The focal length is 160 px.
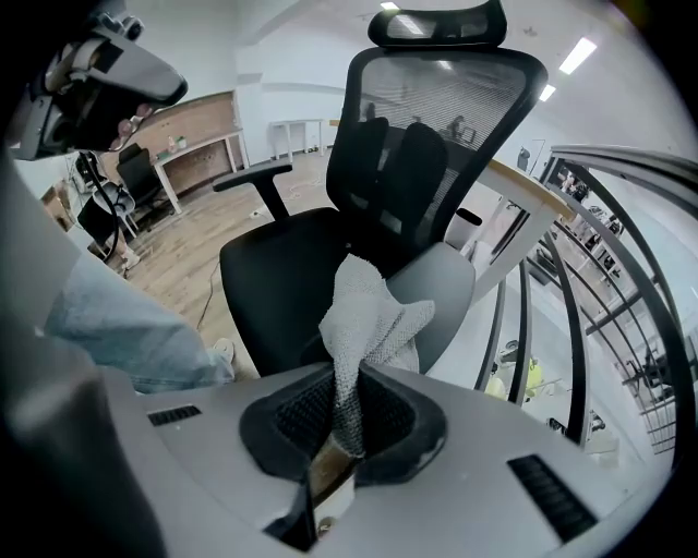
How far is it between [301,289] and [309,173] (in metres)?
2.386

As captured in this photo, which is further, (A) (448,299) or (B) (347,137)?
(B) (347,137)

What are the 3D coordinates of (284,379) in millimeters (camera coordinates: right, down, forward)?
(-35, 52, 75)

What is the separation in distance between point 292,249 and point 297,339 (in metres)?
0.260

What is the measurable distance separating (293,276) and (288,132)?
10.236 ft

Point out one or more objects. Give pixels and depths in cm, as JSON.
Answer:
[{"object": "white knitted cloth", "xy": [365, 316], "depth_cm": 11.2}]

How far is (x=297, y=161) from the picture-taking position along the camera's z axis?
2529 millimetres

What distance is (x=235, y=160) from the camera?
211.7 centimetres

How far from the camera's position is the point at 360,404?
0.091 metres

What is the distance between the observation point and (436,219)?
0.325 metres

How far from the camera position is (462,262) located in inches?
7.83

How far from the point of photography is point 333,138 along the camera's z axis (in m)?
3.185

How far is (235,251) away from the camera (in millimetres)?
432

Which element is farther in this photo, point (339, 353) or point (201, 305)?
point (201, 305)

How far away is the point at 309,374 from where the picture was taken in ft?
0.281

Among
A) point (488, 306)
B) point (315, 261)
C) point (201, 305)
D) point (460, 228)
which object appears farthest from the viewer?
point (460, 228)

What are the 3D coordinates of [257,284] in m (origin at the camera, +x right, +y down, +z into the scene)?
(-0.229, 0.010, 0.377)

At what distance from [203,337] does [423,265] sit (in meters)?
1.041
